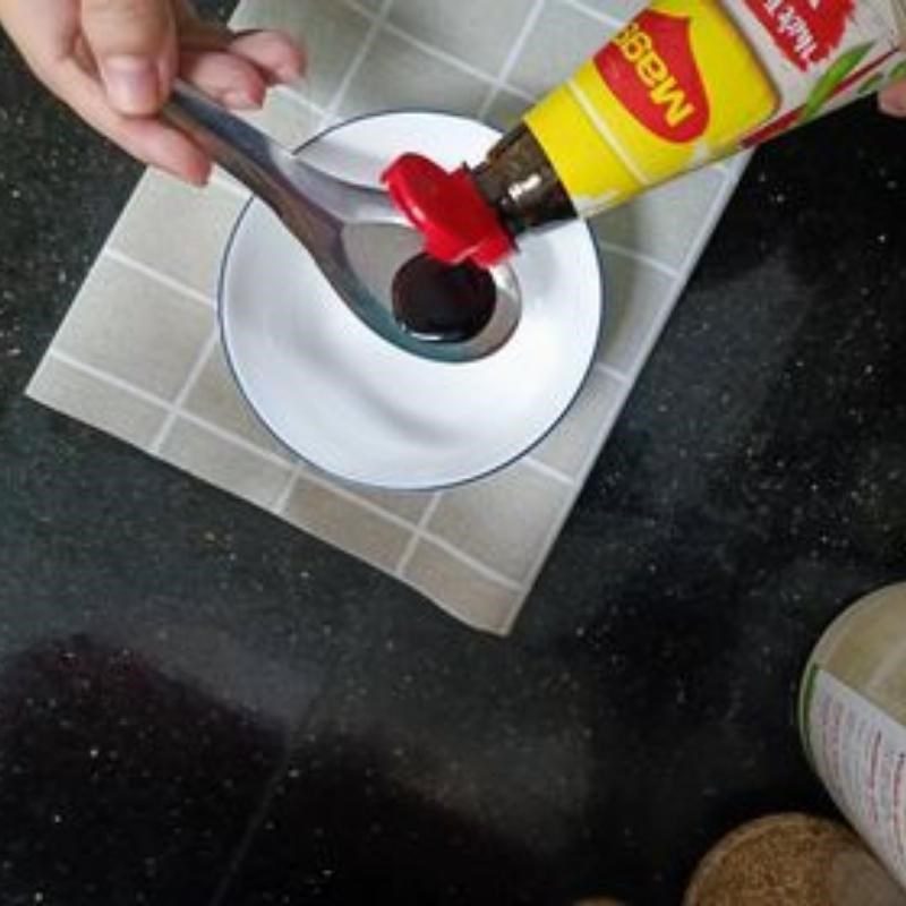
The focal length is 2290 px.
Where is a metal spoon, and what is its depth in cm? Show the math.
Pixel: (339, 229)
Endpoints: (172, 93), (492, 351)
Apparent size = √((492 − 172)² + (351 − 93)²) = 411 px
True size ≈ 12.8 cm
Depth = focal length × true size ÷ apparent size = 2290 × 12.8 ÷ 411 = 71.3 cm
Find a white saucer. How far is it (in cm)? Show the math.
Pixel: (383, 381)
Endpoints: (220, 296), (583, 377)
Apparent size = √((583 − 220)² + (377 − 296)²) = 372 px
True size ≈ 12.0 cm
Depth = focal length × true size ÷ apparent size = 2290 × 12.0 ÷ 372 = 73.9 cm
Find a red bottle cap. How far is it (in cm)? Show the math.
Pixel: (447, 211)
Endpoints: (392, 163), (502, 258)
Apparent size = √((502 − 392)² + (258 − 163)²) = 145 px
True size ≈ 4.0 cm
Depth = focal length × true size ÷ apparent size = 2290 × 4.0 ÷ 145 = 63.2 cm
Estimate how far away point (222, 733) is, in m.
0.773
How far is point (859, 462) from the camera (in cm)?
76.3
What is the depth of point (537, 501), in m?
0.758
